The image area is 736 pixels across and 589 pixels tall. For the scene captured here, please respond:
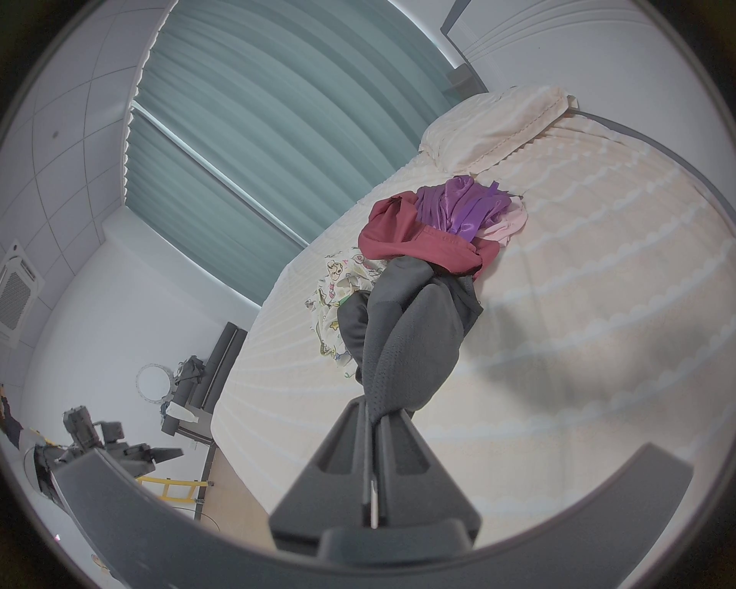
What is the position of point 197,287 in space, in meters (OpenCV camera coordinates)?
(-2.334, -0.097, 2.221)

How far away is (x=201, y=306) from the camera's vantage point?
222.2 centimetres

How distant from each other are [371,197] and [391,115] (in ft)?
2.14

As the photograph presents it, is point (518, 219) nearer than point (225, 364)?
Yes

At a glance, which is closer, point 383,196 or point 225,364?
point 383,196

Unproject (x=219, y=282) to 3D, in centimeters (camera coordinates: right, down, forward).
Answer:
(-213.4, -18.4, 245.7)

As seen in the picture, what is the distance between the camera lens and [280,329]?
2.763 feet

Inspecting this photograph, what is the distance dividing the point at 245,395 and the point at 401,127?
175.7cm

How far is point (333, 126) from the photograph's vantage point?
107.6 cm

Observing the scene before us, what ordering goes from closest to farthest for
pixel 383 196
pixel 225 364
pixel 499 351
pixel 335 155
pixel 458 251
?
pixel 499 351, pixel 458 251, pixel 383 196, pixel 335 155, pixel 225 364

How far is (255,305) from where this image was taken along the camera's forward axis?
9.164ft

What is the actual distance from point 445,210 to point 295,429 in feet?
1.82

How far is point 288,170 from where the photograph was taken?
133.4cm

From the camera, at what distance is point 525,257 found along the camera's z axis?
0.24 m

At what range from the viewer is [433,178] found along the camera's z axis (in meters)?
0.57

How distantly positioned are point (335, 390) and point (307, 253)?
1168 mm

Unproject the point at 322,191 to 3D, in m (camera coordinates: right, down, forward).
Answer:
(-0.356, -0.825, 1.453)

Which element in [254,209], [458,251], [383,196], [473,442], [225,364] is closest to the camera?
[473,442]

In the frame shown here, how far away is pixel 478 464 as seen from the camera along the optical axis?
14.6cm

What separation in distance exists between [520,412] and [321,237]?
4.493ft

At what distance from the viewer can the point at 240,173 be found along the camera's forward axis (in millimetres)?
1350

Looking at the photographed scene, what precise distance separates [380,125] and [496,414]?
151.7 cm

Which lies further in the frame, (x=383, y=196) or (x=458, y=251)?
(x=383, y=196)
